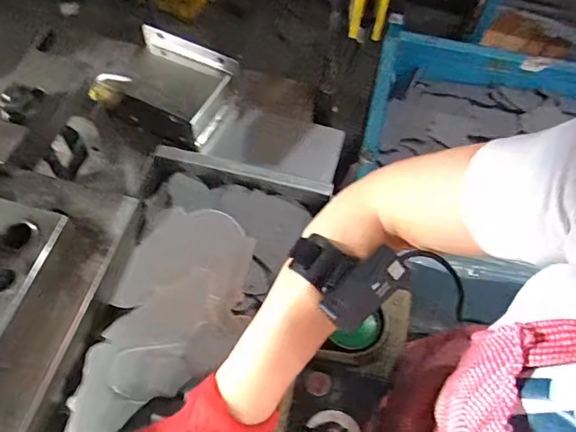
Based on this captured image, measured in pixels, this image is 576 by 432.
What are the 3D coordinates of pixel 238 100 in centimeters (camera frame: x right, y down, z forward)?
(-7.9, -18.3, 78.4)

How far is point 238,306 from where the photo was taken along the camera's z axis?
545mm

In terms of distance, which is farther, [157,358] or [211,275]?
[211,275]

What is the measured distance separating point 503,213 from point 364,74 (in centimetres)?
124.7

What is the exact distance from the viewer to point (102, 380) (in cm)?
46.5

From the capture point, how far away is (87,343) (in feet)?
1.57

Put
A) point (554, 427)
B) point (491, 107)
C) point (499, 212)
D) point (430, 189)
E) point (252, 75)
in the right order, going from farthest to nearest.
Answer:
1. point (491, 107)
2. point (252, 75)
3. point (430, 189)
4. point (499, 212)
5. point (554, 427)

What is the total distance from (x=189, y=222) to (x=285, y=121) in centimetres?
29.0

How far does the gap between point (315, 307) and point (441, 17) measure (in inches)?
89.58

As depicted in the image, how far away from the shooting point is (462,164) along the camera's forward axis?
35.8cm

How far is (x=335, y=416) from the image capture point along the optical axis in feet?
2.04

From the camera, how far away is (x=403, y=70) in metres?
1.47

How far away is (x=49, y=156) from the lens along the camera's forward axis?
2.108 feet

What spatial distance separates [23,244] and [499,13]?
7.682ft

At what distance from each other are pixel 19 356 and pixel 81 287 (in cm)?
7.7

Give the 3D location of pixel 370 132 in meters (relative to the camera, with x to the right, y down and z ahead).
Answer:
(0.224, -0.226, 1.345)

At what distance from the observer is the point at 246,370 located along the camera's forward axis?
15.28 inches

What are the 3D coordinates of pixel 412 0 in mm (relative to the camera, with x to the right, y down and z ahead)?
(605, -1045, 2401)

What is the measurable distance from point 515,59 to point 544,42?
2.351ft

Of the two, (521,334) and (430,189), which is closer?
(521,334)

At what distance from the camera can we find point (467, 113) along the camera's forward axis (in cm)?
141.0

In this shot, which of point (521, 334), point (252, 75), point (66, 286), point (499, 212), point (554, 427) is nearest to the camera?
point (554, 427)

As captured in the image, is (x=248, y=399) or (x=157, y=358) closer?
(x=248, y=399)
